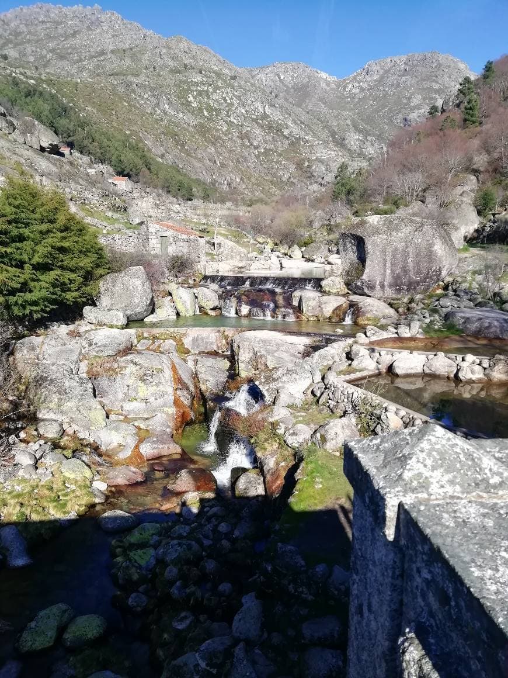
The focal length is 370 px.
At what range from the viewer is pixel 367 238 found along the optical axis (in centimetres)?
2086

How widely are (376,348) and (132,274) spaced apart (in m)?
12.2

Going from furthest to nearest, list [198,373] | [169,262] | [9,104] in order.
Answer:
1. [9,104]
2. [169,262]
3. [198,373]

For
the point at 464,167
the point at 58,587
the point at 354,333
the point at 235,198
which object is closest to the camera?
the point at 58,587

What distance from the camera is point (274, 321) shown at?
19.9 metres

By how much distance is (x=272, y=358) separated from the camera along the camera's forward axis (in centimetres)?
1295

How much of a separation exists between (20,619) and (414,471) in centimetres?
740

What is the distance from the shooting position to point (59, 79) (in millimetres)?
76938

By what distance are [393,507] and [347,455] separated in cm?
55

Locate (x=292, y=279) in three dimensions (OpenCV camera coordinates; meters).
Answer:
(2.44, -3.82, 23.67)

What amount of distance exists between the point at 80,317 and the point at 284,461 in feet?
43.3

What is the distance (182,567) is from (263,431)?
3699mm

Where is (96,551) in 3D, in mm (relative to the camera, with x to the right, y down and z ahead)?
(-3190, 4303, 7523)

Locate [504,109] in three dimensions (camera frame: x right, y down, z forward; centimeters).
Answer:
(2741, -2511, 4066)

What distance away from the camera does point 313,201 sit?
208 ft

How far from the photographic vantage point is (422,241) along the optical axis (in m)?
20.0

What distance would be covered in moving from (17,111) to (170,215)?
29987mm

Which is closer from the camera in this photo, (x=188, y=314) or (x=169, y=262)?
(x=188, y=314)

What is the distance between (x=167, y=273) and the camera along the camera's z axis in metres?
24.6

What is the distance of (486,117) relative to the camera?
4303 cm

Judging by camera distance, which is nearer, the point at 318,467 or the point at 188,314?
the point at 318,467

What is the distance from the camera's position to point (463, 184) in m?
33.7

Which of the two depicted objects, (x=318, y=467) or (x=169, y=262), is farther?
(x=169, y=262)
